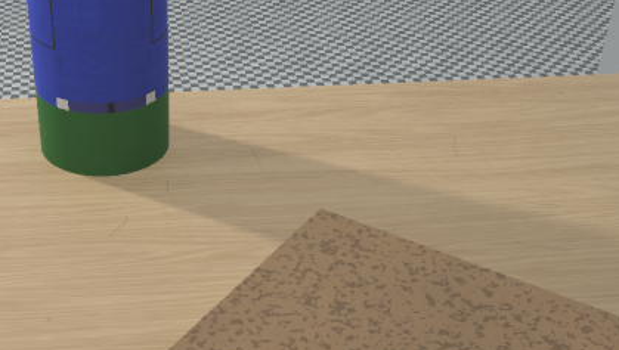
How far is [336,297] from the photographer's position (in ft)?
1.23

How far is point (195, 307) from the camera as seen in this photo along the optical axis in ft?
1.53

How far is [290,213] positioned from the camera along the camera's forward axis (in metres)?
0.54

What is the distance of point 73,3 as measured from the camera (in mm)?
507

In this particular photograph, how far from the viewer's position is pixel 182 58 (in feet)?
8.29

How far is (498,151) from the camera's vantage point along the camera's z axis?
613 millimetres

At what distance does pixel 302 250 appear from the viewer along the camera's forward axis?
1.306ft

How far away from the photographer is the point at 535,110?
2.170 ft
